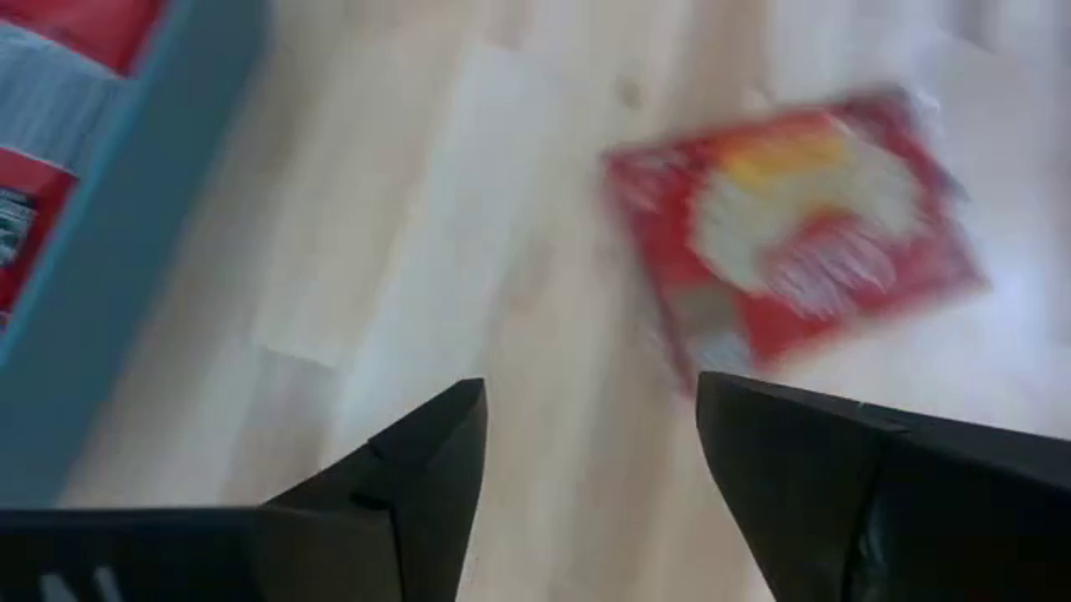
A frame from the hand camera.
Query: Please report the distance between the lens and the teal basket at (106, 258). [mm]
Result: around 153 mm
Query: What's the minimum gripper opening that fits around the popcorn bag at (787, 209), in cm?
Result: around 10.4 cm
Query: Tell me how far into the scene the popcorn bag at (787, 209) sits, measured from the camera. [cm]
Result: around 24.5 cm
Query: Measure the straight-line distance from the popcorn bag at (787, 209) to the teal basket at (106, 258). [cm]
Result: around 25.6 cm
